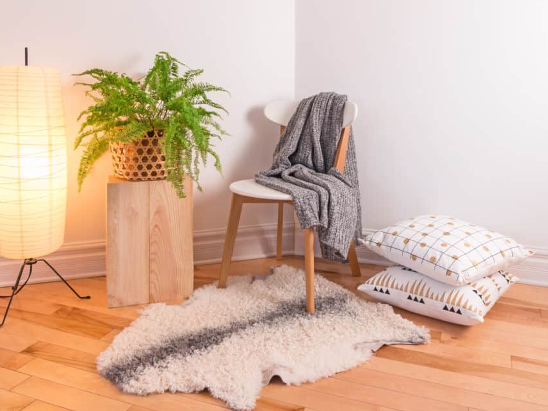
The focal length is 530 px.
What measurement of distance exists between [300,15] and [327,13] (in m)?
0.15

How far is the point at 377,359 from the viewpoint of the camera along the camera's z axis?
161cm

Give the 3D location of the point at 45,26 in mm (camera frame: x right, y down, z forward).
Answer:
(-915, -718, 2100)

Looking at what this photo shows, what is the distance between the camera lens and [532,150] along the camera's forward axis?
7.25 ft

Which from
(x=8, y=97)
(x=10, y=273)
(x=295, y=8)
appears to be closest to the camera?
(x=8, y=97)

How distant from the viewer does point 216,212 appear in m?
2.56

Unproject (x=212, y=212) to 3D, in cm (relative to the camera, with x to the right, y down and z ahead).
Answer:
(-30, 4, 255)

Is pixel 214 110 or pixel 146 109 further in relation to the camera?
pixel 214 110

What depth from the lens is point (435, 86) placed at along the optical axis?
233 cm

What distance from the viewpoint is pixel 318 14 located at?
8.29ft

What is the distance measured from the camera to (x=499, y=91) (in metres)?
2.23

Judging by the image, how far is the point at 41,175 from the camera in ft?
6.14

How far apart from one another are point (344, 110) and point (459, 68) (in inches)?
21.0

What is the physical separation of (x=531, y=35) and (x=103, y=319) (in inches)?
78.8

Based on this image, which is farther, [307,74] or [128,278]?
[307,74]

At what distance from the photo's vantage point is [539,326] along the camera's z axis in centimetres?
187

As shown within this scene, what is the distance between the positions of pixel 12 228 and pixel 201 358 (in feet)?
2.84

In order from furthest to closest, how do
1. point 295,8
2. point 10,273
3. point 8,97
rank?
point 295,8, point 10,273, point 8,97

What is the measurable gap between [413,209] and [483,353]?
2.97 ft

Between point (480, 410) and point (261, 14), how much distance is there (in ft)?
6.32

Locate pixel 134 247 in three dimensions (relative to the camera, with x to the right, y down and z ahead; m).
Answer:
(-0.52, 0.16, 1.95)

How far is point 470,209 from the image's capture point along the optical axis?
7.69 ft
